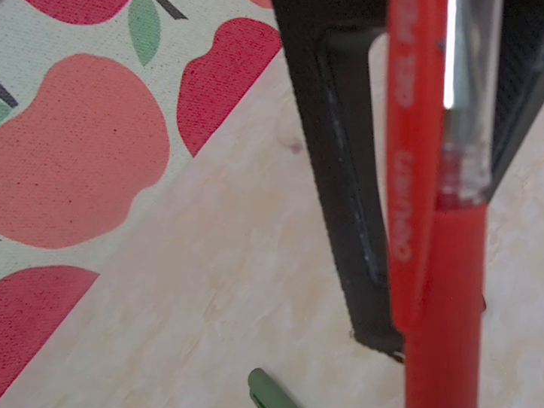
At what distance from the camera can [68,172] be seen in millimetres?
589

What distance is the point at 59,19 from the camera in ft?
1.89

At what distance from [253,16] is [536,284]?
51.7cm

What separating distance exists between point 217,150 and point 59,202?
6.03 inches

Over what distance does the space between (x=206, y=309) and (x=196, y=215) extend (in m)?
0.12

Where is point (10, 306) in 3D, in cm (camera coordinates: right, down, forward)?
(-23.1, 9.5, 57.3)

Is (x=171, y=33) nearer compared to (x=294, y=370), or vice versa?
(x=294, y=370)

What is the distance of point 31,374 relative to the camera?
52.5cm

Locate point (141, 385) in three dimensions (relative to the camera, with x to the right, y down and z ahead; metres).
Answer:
(-0.090, 0.127, 0.414)

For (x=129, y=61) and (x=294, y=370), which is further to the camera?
(x=129, y=61)

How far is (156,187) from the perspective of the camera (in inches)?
24.74

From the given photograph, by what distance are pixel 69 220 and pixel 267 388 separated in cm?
34.5

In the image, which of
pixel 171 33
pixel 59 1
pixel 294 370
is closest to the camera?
pixel 294 370

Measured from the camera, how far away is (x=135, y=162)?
61.7 centimetres

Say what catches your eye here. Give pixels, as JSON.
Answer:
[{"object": "red pen cap", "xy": [447, 72]}]

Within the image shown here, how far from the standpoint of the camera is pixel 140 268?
1.713ft

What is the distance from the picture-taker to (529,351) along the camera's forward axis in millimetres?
224

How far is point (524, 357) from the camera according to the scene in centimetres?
22.4
